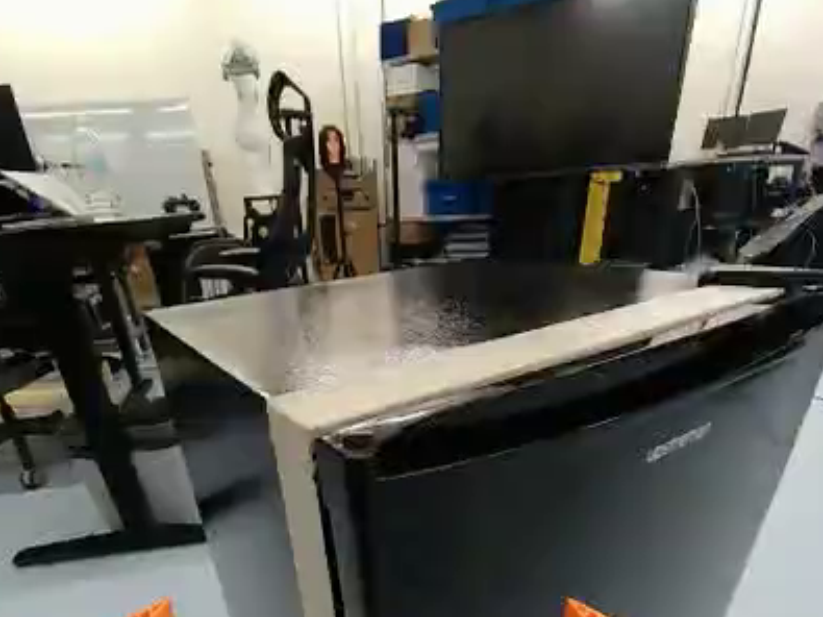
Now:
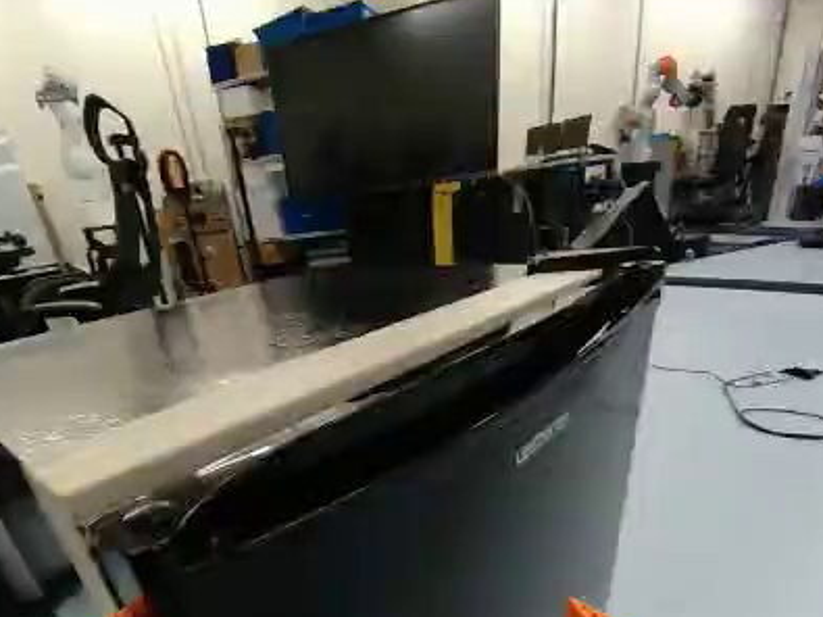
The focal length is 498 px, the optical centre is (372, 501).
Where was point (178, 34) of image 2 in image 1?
[355, 10]
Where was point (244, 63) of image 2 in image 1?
[416, 41]
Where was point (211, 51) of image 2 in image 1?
[385, 27]
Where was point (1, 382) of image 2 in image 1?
[221, 333]
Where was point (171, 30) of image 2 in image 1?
[350, 6]
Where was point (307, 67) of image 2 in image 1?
[477, 47]
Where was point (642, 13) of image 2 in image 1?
out of view
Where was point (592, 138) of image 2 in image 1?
[783, 135]
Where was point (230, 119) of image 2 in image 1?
[393, 97]
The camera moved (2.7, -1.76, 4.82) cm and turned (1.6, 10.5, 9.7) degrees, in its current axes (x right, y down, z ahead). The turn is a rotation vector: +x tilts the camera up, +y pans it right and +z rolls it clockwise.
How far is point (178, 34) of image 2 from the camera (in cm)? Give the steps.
Match in image 1: (355, 10)
Lens distortion: too large to triangulate
Estimated depth: about 417.2 cm
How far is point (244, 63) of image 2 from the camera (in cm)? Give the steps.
Match in image 1: (416, 41)
Lens distortion: too large to triangulate
Estimated depth: about 404.8 cm
